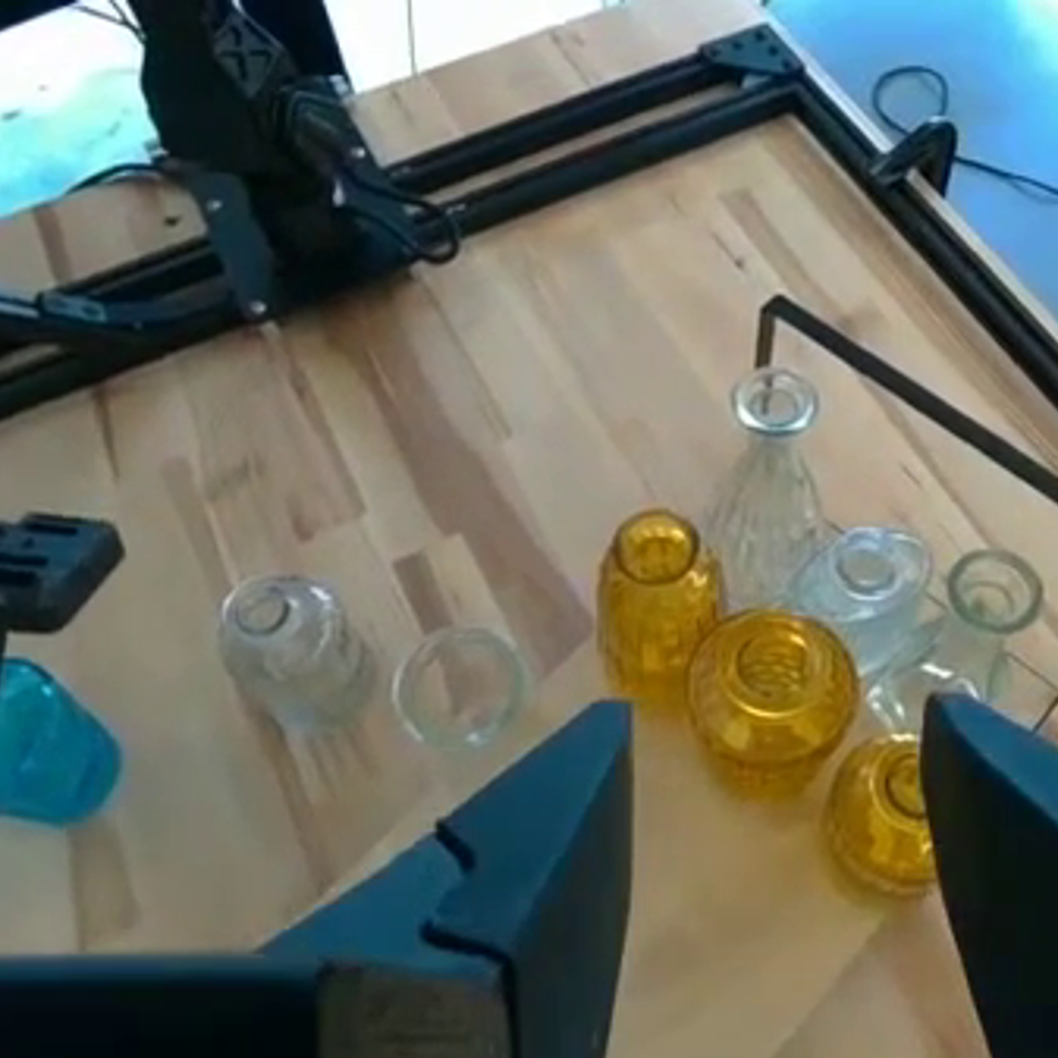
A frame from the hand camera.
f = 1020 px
[request] If this camera image were flipped horizontally once, which side of the yellow vase at pixel (773, 685) would the blue vase at pixel (20, 764) be on: right or left?
[reply] right
[request] Would shoving the yellow vase at pixel (773, 685) rightward bring it closer to the middle of the picture?
[reply] no
[request] To drop the blue vase at pixel (20, 764) out of the shot soonest, which way should the camera pan, right or left?
[reply] right
[request] After turning this image 90 degrees to the right, is the amber vase at pixel (877, 827) in the top or bottom half?
[reply] bottom
